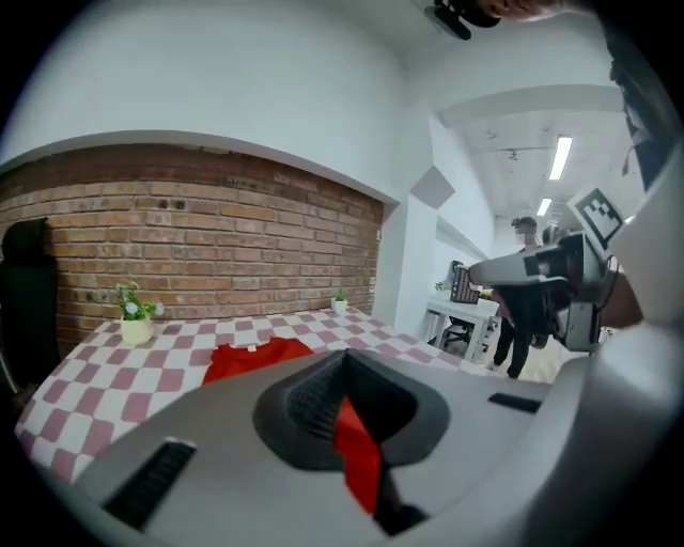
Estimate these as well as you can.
Question: What depth would a depth sensor at the camera report for pixel [308, 171] (inches)?
Answer: 25.6 inches

Question: Find which of pixel [407, 245] and pixel [436, 349] lies farther from the camera.
Answer: Pixel [407, 245]

Question: How much distance separates the camera from pixel [372, 256] (inches)?
Answer: 40.9 inches

Question: I need the actual distance from pixel [308, 171] to pixel [436, 349], not the on-screen one. I need it in inches.
Answer: 35.6 inches

Question: For this image, determine the depth of pixel [466, 240]. I need it in inches.
Answer: 78.6 inches

